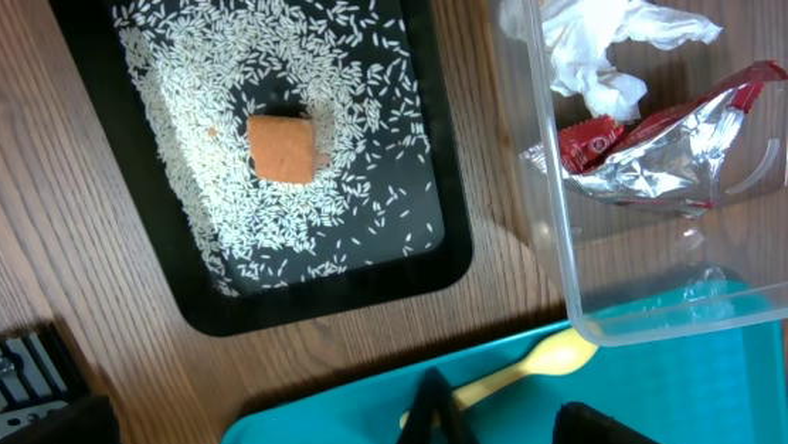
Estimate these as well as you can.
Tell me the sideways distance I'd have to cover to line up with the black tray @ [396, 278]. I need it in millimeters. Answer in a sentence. Lining my fingers up with the black tray @ [396, 278] takes a sideways move of 40 mm right.
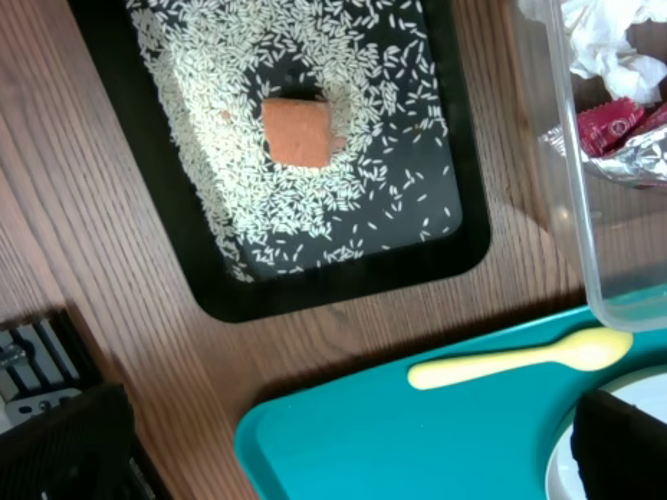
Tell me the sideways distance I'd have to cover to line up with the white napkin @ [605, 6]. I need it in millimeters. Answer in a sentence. Lining my fingers up with the white napkin @ [605, 6] takes a sideways move of 121 mm right.
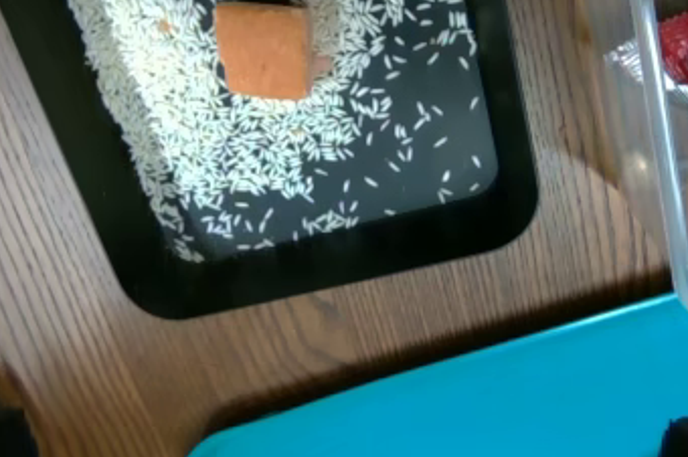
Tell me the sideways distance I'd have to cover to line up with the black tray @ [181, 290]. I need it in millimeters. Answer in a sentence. Lining my fingers up with the black tray @ [181, 290] takes a sideways move of 79 mm left.
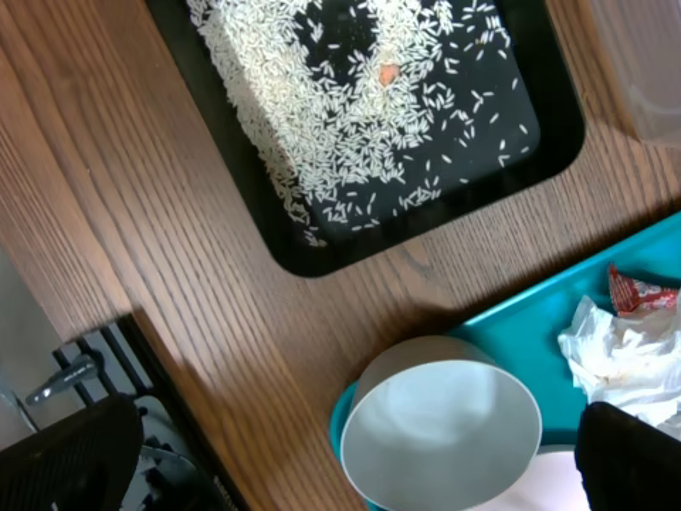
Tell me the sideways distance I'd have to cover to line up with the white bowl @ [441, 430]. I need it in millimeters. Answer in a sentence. Lining my fingers up with the white bowl @ [441, 430] takes a sideways move of 58 mm right.
